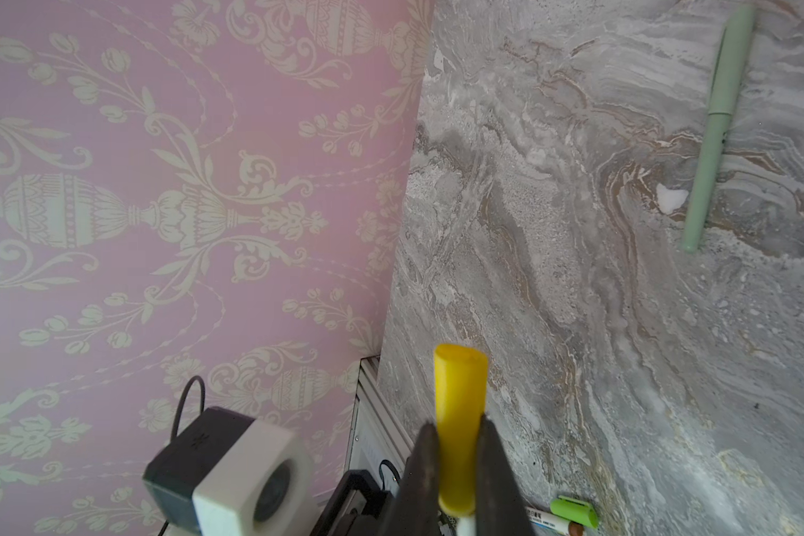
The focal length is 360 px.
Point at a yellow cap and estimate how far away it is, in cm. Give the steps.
Pixel: (459, 364)
Edge pixels: (461, 346), (461, 517)
Span in the image = 517 − 346 = 171 px
True span ≈ 4.1 cm
Depth = focal length × true span / span in the image = 360 × 4.1 / 171 = 8.6 cm
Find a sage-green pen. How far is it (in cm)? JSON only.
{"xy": [735, 41], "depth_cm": 21.1}
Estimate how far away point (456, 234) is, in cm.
44.6
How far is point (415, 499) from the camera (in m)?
0.07
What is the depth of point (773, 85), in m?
0.20
